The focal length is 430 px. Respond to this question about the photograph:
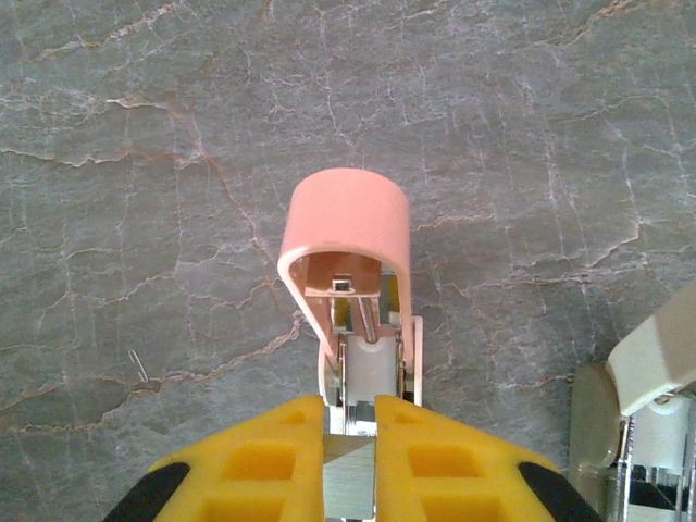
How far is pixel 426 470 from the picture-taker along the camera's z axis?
0.237ft

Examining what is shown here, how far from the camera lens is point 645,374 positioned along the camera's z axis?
0.295 ft

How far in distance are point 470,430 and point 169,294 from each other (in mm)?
111

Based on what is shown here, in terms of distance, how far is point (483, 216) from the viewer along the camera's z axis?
13.0 centimetres

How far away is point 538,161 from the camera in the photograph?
0.128 meters

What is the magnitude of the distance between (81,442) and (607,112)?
8.07 inches

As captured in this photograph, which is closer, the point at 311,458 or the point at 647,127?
the point at 311,458

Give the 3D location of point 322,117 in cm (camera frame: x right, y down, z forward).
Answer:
(-1.0, -4.5, 13.8)

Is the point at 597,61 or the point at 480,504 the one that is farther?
the point at 597,61

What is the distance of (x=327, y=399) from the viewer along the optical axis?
0.361ft

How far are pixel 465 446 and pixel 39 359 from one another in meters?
0.156

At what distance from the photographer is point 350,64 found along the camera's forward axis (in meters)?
0.137

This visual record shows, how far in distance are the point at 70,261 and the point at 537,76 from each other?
0.169 meters

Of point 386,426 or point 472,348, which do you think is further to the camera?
point 472,348

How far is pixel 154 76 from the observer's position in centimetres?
14.8

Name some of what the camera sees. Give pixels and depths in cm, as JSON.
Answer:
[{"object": "pink stapler", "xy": [346, 223], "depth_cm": 6.3}]

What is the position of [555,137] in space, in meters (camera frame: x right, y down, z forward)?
(0.061, -0.036, 0.127)

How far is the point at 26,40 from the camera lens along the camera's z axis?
15.6 centimetres
